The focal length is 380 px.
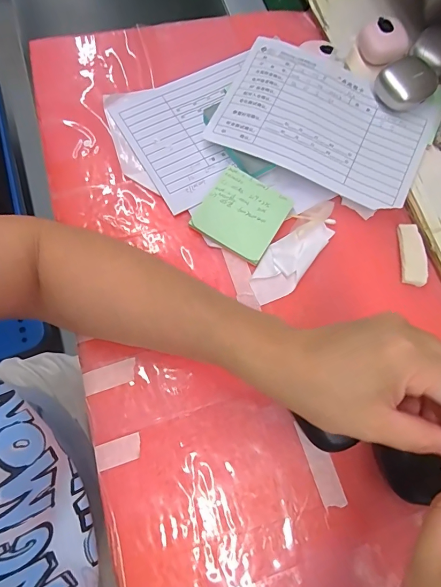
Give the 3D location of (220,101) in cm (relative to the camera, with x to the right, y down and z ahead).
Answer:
(0.0, -20.2, 39.6)

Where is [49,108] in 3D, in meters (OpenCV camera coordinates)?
(-0.186, -0.202, 0.409)

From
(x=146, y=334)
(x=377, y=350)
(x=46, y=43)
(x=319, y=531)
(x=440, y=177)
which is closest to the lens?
(x=377, y=350)

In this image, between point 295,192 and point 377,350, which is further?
point 295,192

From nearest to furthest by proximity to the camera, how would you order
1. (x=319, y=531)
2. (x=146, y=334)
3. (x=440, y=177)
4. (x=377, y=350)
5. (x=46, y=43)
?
(x=377, y=350) → (x=146, y=334) → (x=319, y=531) → (x=440, y=177) → (x=46, y=43)

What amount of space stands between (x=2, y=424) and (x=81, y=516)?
91mm

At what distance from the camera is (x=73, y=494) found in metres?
0.259

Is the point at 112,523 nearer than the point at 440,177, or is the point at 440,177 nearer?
the point at 112,523

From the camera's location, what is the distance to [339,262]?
1.190ft

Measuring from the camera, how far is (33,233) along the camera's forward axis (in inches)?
10.62

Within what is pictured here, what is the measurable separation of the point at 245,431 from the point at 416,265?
0.225 m

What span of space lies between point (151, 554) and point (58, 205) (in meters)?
0.319

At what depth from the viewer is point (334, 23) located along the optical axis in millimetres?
443

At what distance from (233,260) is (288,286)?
2.27 inches

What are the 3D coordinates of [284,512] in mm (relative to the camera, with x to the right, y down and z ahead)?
(51, 174, 298)

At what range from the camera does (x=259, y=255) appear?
35.6 centimetres

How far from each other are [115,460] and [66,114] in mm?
356

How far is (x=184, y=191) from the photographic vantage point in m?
0.376

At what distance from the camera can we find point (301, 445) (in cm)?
31.4

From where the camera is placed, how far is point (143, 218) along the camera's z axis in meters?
0.368

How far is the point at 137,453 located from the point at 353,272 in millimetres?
252

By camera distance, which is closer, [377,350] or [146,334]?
[377,350]

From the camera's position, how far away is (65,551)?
0.785 feet
